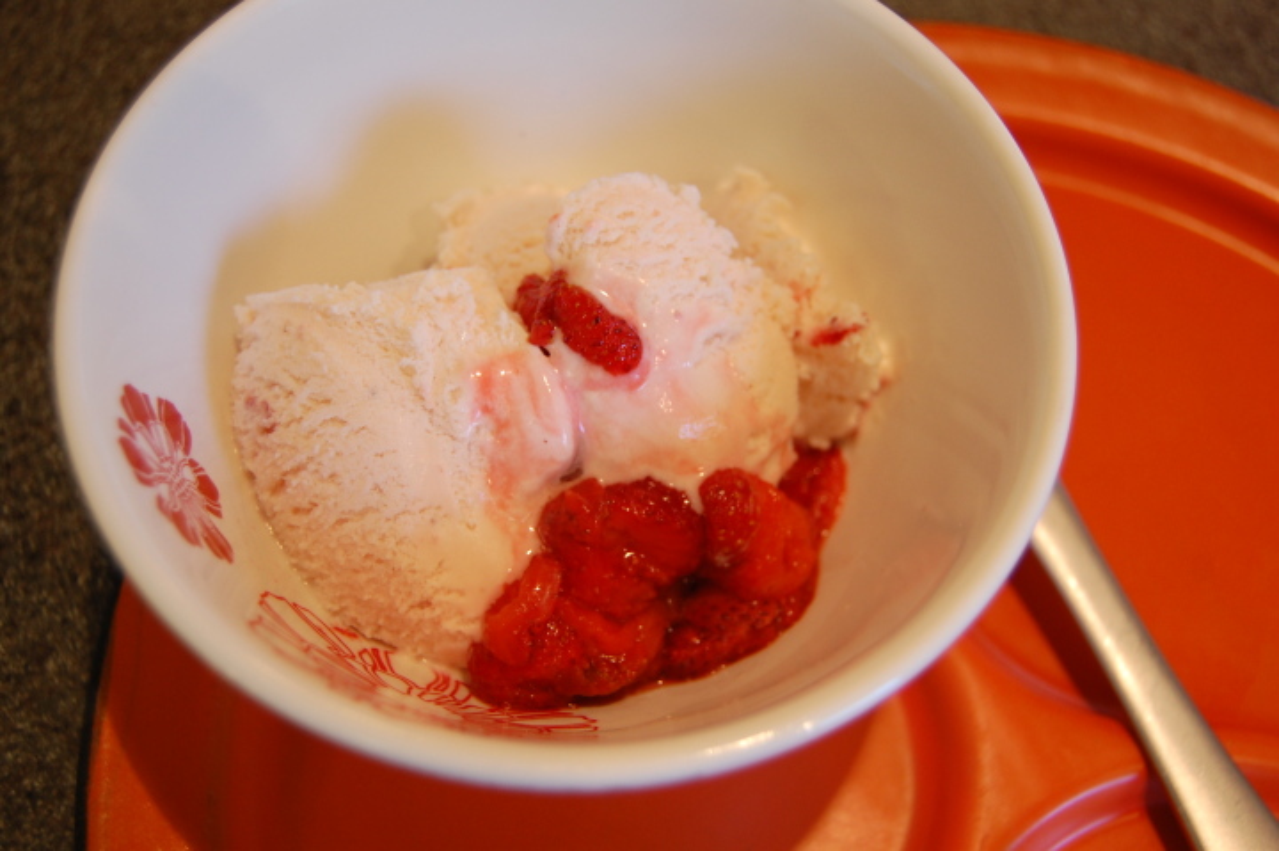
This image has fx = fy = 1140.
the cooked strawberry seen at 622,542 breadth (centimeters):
2
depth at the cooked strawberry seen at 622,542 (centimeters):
15
